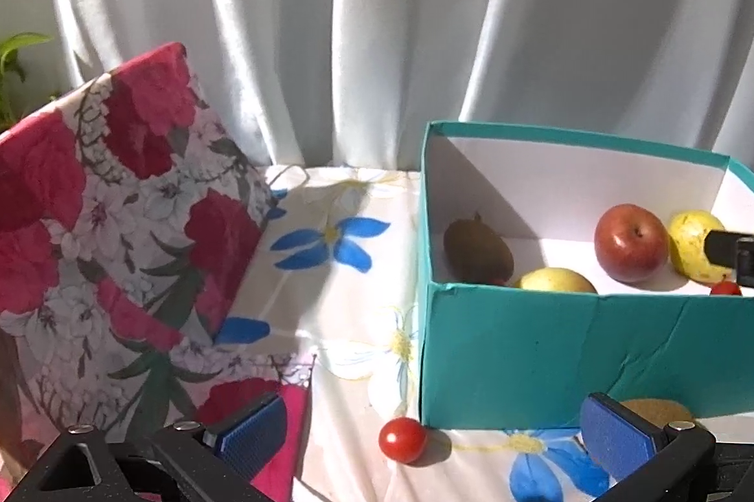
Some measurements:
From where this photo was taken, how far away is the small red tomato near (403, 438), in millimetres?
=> Approximately 250 millimetres.
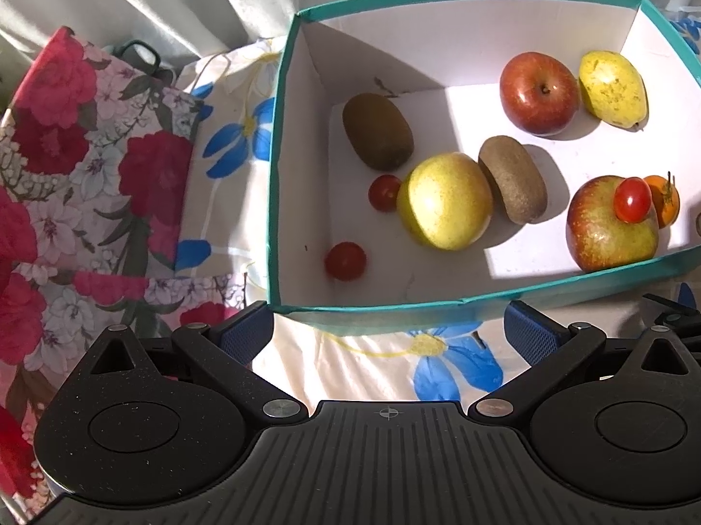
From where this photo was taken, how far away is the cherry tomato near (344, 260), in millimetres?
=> Approximately 239 millimetres.
